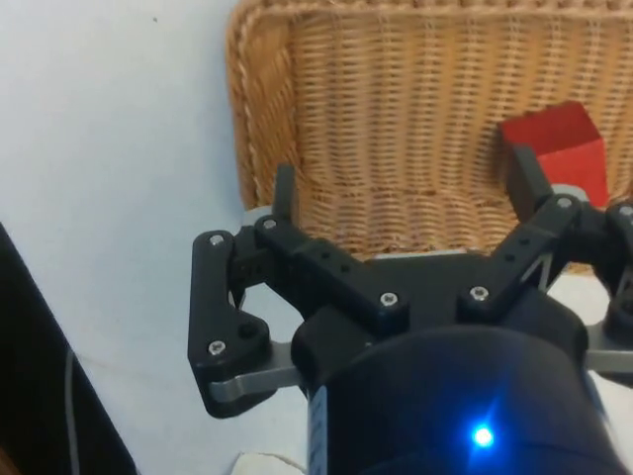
**What depth does the camera see pixel x=44, y=119 at, in mm? A rough figure will do. Number only.**
434

**What depth does the camera see pixel x=166, y=235 at, in mm? A rough figure will do. Number only.**
496

**What depth does the camera see pixel x=329, y=76 at, in mm? A rough figure will do. Number only.**
383

**What depth does the camera see pixel x=350, y=61 at, in mm? A rough figure will do. Number only.**
378

**What depth does the camera see pixel x=236, y=186 at, in mm? A rough figure will do. Number only.**
461

**What depth does the camera see pixel x=359, y=75 at, in mm? A rough figure will do. Number only.**
381

**Pixel x=37, y=49 — depth, in mm? A rough figure will do. Number only.**
401

